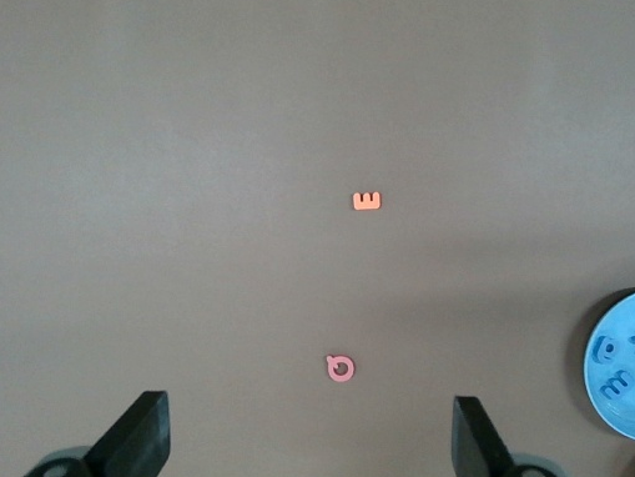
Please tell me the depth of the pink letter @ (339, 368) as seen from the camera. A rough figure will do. 611 mm
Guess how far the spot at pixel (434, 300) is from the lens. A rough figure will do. 604 mm
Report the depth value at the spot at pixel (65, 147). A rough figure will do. 608 mm
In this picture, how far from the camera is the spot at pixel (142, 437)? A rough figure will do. 134 mm
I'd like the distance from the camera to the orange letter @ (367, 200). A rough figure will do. 593 mm
